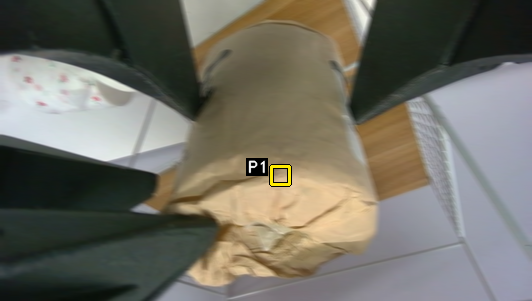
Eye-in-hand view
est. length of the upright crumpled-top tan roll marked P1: 131 mm
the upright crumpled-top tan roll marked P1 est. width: 81 mm
